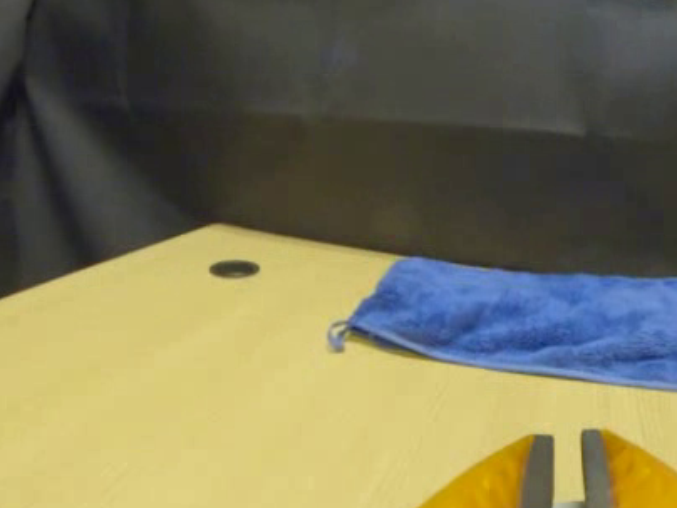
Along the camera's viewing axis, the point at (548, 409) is 14 inches out.
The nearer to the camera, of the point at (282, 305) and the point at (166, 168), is the point at (282, 305).
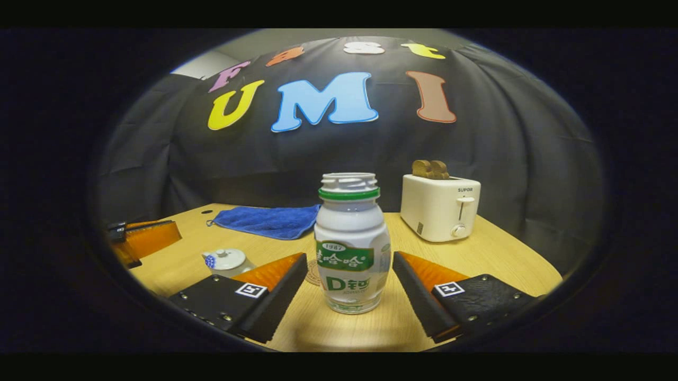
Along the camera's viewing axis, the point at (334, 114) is 19 inches out.
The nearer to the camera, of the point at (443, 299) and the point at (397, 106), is the point at (443, 299).
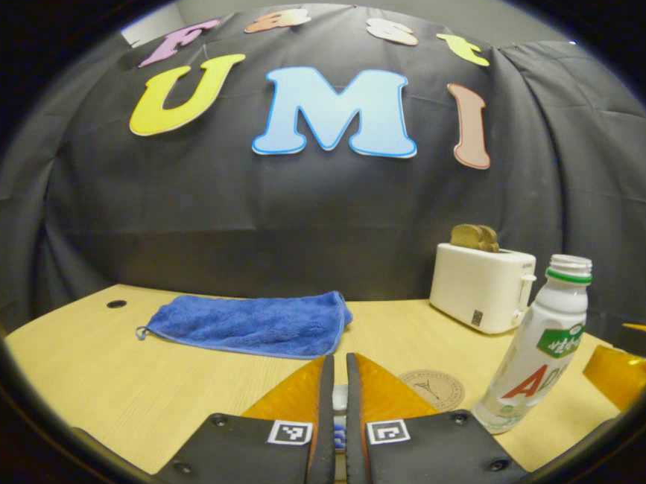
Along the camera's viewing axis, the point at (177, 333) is 13 inches out.
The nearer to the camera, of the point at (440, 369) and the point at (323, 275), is the point at (440, 369).
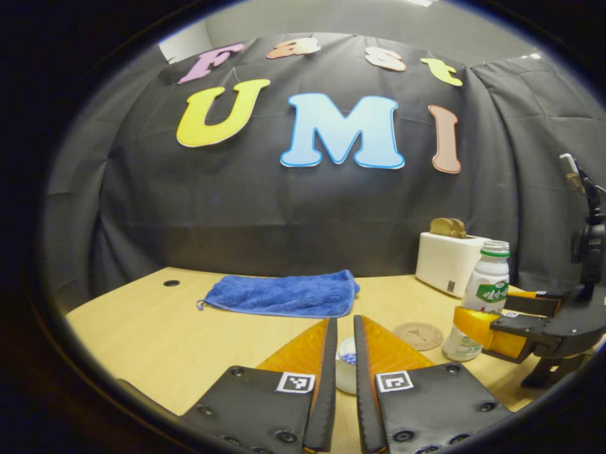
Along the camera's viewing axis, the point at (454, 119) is 21 inches out.
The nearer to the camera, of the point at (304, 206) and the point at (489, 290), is the point at (489, 290).
